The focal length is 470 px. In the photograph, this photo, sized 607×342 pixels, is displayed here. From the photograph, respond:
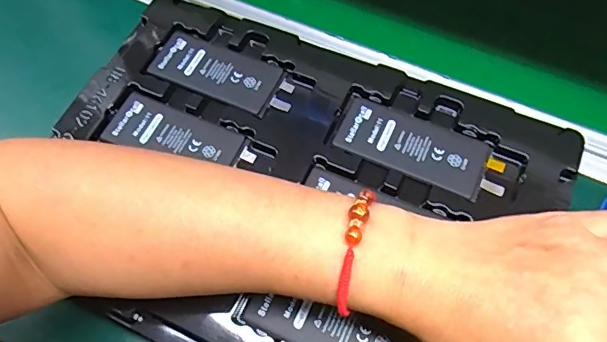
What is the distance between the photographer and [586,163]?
16.21 inches

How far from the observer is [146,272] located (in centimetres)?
23.0

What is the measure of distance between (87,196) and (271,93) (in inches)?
6.15

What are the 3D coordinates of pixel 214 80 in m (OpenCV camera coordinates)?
(-0.065, -0.066, 0.347)

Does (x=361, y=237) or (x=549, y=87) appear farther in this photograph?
(x=549, y=87)

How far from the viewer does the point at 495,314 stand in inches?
7.61

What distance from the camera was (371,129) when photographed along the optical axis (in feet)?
1.058

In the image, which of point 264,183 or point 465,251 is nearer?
point 465,251

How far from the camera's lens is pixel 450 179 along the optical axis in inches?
11.99

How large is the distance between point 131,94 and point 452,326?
26.4 cm

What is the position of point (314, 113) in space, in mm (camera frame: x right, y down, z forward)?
(8, -39, 328)

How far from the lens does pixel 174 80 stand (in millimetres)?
351

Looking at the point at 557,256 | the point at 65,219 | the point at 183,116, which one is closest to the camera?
the point at 557,256

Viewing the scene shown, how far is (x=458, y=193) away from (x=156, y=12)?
0.881ft

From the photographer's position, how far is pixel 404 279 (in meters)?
0.211

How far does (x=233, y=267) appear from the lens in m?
0.225

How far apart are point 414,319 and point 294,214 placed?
7.1 centimetres

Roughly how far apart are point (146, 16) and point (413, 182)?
24.2cm

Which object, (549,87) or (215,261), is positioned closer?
(215,261)

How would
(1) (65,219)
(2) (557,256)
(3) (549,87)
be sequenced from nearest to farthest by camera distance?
(2) (557,256)
(1) (65,219)
(3) (549,87)

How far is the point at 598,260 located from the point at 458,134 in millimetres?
145

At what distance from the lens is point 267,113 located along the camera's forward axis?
0.334 m

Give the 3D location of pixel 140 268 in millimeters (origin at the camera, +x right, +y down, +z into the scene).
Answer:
(-79, 47, 229)
